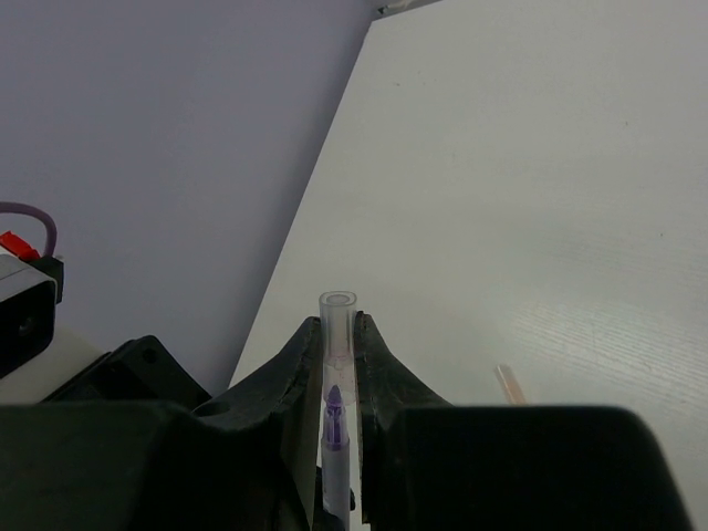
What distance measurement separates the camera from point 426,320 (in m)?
0.48

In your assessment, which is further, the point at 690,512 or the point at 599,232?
the point at 599,232

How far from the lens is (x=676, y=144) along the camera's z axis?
35.3 centimetres

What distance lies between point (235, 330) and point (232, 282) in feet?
0.28

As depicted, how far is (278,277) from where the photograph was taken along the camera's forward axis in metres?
0.71

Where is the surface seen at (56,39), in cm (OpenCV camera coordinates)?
(-34.9, -26.7, 50.4)

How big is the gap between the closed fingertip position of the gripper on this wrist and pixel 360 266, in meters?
0.43

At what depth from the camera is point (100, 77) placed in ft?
1.76

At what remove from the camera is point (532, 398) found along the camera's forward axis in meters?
0.37

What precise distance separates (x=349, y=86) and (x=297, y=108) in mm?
98

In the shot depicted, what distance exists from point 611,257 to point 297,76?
1.772 ft

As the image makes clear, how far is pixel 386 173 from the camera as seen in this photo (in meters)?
0.60

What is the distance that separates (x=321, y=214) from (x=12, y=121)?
1.297 feet

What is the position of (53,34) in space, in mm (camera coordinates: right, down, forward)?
(-350, -271, 500)

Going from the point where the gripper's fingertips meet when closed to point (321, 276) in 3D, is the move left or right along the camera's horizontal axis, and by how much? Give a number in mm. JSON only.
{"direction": "left", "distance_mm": 45}

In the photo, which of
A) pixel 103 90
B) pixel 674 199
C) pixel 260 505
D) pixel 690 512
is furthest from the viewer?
pixel 103 90

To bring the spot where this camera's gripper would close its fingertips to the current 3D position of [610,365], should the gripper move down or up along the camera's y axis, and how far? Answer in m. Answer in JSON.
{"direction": "down", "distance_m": 0.057}

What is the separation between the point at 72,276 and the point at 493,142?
0.56m

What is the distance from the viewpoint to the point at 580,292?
0.37m

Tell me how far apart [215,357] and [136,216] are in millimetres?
267

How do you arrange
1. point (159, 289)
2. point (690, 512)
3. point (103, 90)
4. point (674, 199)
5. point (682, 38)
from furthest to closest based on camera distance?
1. point (159, 289)
2. point (103, 90)
3. point (682, 38)
4. point (674, 199)
5. point (690, 512)

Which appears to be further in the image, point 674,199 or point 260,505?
point 674,199

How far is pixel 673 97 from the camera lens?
36.6 cm

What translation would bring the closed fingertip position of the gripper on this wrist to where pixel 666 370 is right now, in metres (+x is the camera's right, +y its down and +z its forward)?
(0.230, 0.054, 0.165)

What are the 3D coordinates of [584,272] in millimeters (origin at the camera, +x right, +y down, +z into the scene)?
(197, 3, 375)

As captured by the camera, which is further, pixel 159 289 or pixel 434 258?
pixel 159 289

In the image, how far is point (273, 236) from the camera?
29.25 inches
